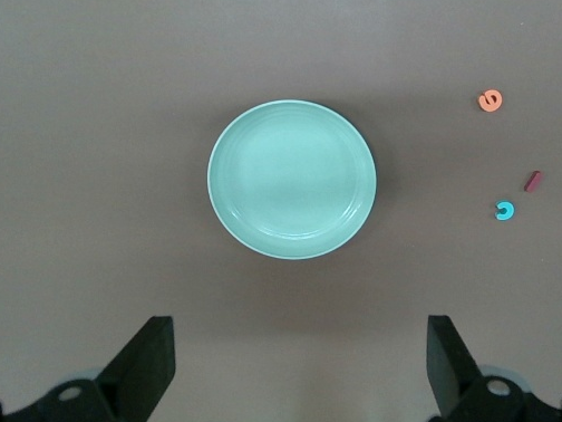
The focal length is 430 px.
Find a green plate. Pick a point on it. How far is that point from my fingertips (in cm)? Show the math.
Where the fingertips would meet: at (302, 325), depth: about 16.4 cm
Green plate: at (292, 180), depth: about 52.9 cm
Forward = object depth - fingertip depth = 52.9 - 16.4 = 36.5 cm
Right of the fingertips: about -3.4 cm
Down from the fingertips: about -4.0 cm
Total distance = sqrt(forward^2 + right^2 + down^2) = sqrt(36.5^2 + (-3.4)^2 + (-4.0)^2) = 36.9 cm
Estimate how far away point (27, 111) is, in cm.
50.4
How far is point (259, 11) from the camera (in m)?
0.476
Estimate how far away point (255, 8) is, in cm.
47.5
